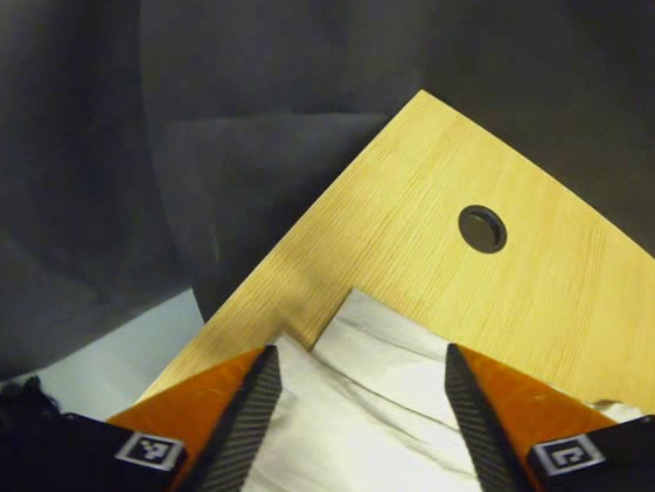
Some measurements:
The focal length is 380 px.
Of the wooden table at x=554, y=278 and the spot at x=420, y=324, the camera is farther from the wooden table at x=554, y=278.
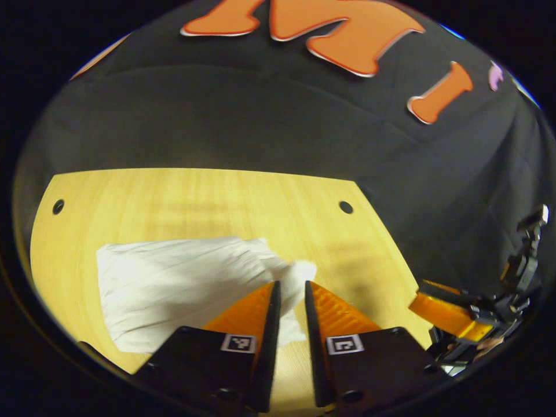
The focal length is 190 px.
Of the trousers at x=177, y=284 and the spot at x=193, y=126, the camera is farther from the spot at x=193, y=126.
